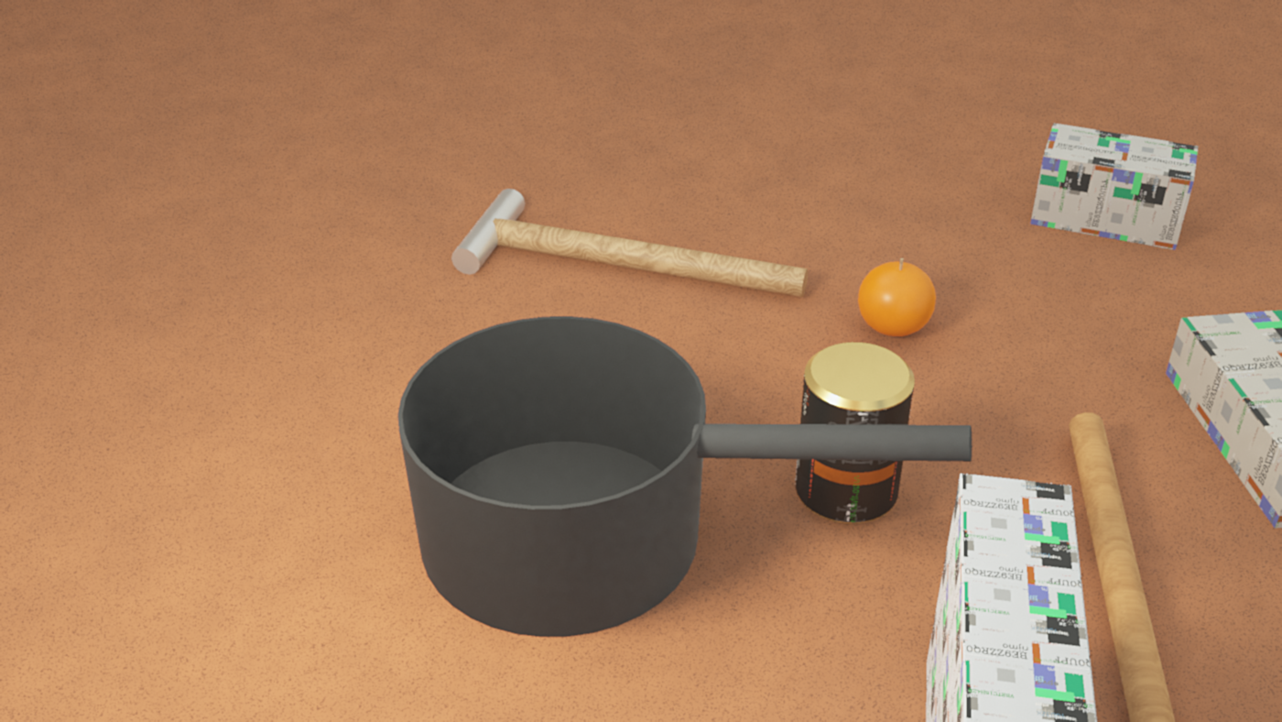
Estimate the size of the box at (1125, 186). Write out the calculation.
Actual span ≈ 13.0 cm
Endpoints: (1040, 171), (1189, 198)
Apparent span = √((1189 − 1040)² + (198 − 171)²) = 151 px
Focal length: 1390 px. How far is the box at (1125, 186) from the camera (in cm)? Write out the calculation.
Distance = focal length × actual span / apparent span = 1390 × 13.0 / 151 = 119.7 cm
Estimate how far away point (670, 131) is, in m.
1.451
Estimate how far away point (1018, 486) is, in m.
0.771
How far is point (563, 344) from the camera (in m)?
0.992
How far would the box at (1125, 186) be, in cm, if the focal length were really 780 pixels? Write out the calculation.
Distance = focal length × actual span / apparent span = 780 × 13.0 / 151 = 67.2 cm
